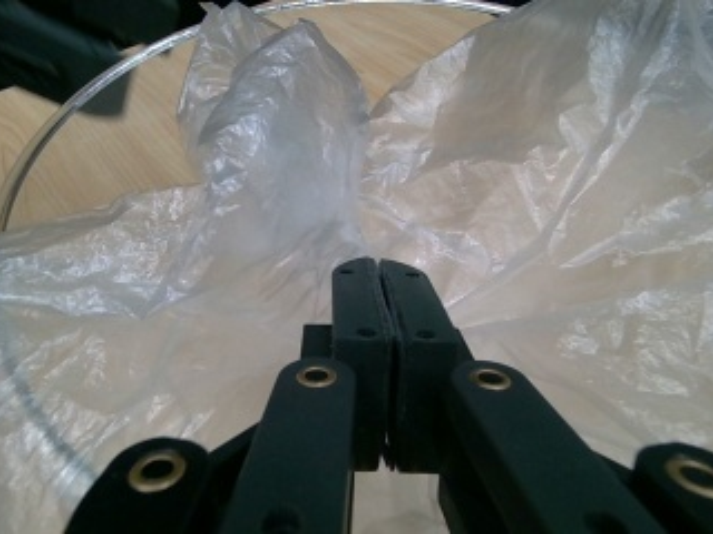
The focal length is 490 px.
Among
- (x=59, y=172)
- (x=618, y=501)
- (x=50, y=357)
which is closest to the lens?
(x=618, y=501)

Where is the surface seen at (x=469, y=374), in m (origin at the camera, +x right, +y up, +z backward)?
(0.017, -0.016, -0.073)

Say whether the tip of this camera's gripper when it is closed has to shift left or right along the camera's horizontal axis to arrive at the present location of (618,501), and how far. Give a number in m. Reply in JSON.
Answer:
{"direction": "right", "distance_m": 0.023}

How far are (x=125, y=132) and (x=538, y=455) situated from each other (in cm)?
39.7

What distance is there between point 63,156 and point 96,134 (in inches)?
1.26

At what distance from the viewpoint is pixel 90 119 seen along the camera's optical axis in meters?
0.38

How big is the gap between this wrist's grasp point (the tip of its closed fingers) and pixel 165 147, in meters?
0.31

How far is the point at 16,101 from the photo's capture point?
0.40 meters

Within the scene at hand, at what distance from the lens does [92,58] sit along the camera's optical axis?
5.81 inches

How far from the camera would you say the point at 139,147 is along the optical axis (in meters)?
0.36

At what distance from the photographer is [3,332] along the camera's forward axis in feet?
0.79

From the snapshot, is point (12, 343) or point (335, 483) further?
point (12, 343)

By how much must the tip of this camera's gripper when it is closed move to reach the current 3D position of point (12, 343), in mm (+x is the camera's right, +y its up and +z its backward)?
(-180, -33, -126)

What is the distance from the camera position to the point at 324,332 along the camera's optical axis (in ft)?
0.30

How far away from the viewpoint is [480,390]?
6.9 centimetres

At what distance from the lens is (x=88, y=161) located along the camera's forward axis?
351 millimetres

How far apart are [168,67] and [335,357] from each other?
0.44 m

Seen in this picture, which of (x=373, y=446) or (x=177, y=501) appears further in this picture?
(x=373, y=446)

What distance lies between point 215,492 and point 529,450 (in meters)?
0.04

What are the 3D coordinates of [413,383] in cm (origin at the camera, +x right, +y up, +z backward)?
(0.9, -1.9, -7.8)

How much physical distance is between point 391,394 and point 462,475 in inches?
0.66

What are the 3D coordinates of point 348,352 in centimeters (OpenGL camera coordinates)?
(-0.1, -1.4, -7.8)

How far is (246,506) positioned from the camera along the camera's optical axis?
0.158 feet

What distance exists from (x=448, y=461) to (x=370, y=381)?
17 mm

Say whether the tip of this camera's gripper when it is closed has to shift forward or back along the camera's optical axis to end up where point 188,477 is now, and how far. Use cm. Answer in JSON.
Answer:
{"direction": "back", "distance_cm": 5.8}

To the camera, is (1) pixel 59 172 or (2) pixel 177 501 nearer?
(2) pixel 177 501

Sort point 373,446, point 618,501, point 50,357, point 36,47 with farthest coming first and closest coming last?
point 50,357
point 36,47
point 373,446
point 618,501
